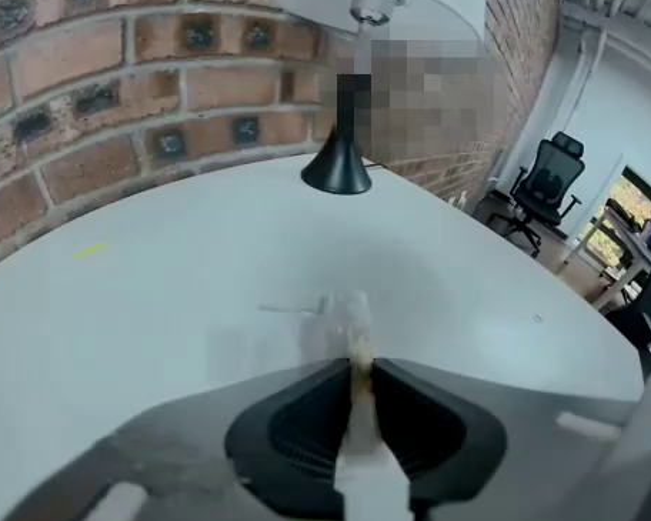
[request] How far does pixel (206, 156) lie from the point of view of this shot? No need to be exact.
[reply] roughly 25 cm
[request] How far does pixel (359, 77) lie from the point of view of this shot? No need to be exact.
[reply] roughly 19 cm
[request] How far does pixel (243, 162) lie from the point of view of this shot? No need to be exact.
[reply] roughly 28 cm
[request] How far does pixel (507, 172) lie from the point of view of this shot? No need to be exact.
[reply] roughly 209 cm
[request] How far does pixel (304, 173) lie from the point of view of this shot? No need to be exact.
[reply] roughly 27 cm
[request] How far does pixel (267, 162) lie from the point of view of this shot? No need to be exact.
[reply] roughly 30 cm
